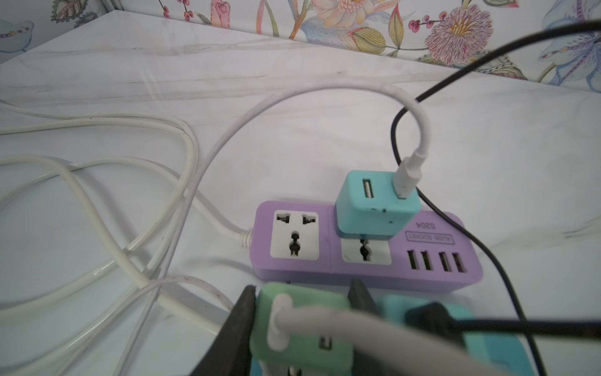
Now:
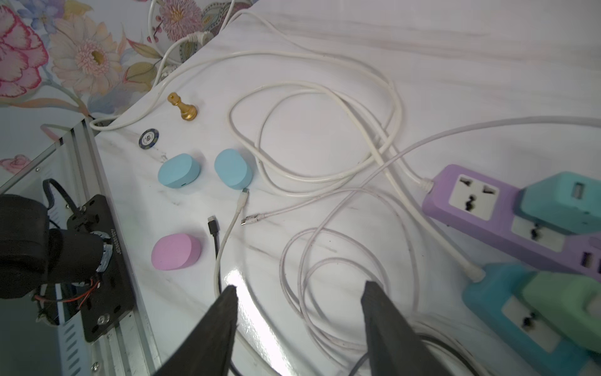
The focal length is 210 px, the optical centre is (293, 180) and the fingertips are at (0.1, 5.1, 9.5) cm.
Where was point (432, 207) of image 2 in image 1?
[258, 265]
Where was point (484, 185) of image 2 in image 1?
[302, 214]
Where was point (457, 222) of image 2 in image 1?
[291, 275]
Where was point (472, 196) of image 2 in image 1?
[295, 234]
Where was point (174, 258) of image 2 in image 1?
out of view
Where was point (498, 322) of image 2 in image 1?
out of view
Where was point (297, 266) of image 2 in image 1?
out of view
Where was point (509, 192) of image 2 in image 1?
[327, 212]
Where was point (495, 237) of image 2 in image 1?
[331, 275]
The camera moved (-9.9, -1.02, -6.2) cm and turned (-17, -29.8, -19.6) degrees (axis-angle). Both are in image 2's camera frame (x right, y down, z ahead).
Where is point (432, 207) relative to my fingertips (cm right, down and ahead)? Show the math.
Match in image 1: (258, 265)
Lens distortion: small
Corrected for the turn = (258, 265) rotated by (17, 29.8, 19.6) degrees = (352, 202)
Parallax in x = 352 - 432 = -80 px
Pixels from centre = 352 - 293 = 59 px
Depth = (focal length * move right - pixels from centre * move ahead) / parallax = (210 * (-9.9) - 59 * (-6.2)) / (-80) = (-2079 - (-365.8)) / (-80) = -1713.2 / (-80) = 21.4 cm
Right of the camera ~ 14.2 cm
Down from the camera ~ 2.6 cm
Offset = (right, down, depth) - fingertips = (14.2, 2.6, 21.4) - (0.1, 5.1, 9.5) = (14.1, -2.5, 11.9) cm
Between the fingers? no
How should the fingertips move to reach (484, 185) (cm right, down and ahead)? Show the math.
Match in image 1: (302, 214)
Lens distortion: small
Corrected for the turn = (302, 214) rotated by (17, 29.8, 19.6) degrees = (420, 174)
Parallax in x = 420 - 484 = -64 px
Pixels from centre = 420 - 293 = 127 px
Depth = (focal length * move right - pixels from centre * move ahead) / parallax = (210 * (-9.9) - 127 * (-6.2)) / (-64) = (-2079 - (-787.4)) / (-64) = -1291.6 / (-64) = 20.2 cm
Right of the camera = (x - centre x) * depth / focal length = (484 - 293) * 20.2 / 210 = 18.4 cm
Down from the camera = (y - centre y) * depth / focal length = (185 - 180) * 20.2 / 210 = 0.5 cm
Offset = (right, down, depth) - fingertips = (18.4, 0.5, 20.2) - (0.1, 5.1, 9.5) = (18.3, -4.6, 10.7) cm
Between the fingers? no
